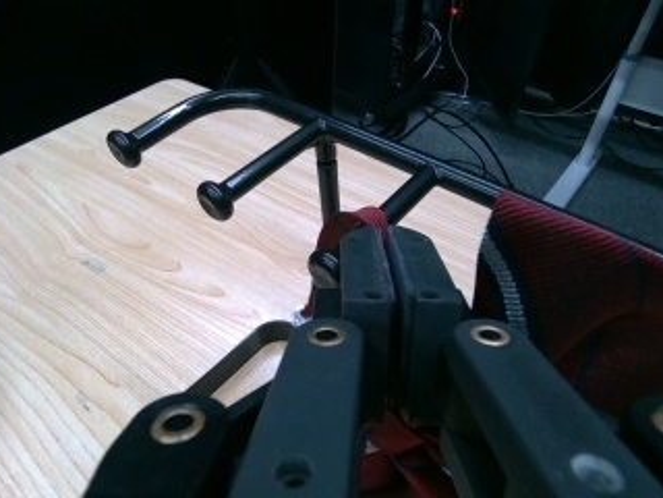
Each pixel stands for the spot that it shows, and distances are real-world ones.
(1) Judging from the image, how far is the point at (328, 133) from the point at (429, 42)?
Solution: 1.743 m
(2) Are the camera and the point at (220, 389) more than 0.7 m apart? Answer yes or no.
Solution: No
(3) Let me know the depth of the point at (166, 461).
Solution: Close to 0.053 m.
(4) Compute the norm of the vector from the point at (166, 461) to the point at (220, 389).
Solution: Best guess: 0.241 m.
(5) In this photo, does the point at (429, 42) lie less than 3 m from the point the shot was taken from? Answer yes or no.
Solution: Yes
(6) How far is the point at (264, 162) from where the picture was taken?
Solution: Estimated at 0.140 m.
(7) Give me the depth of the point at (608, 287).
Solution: Looks like 0.090 m.
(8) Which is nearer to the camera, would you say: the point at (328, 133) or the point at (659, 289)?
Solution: I'd say the point at (659, 289).
